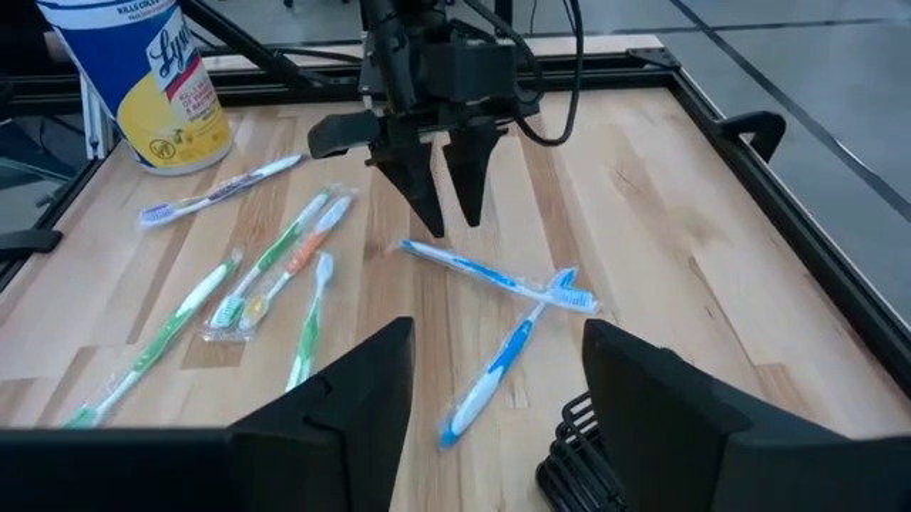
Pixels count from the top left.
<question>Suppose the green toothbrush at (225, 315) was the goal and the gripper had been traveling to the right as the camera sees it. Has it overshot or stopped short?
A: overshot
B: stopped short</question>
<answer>A</answer>
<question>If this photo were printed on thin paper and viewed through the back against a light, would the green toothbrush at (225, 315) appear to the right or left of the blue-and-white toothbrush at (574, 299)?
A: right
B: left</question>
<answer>A</answer>
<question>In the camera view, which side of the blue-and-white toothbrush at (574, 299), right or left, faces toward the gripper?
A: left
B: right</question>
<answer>A</answer>
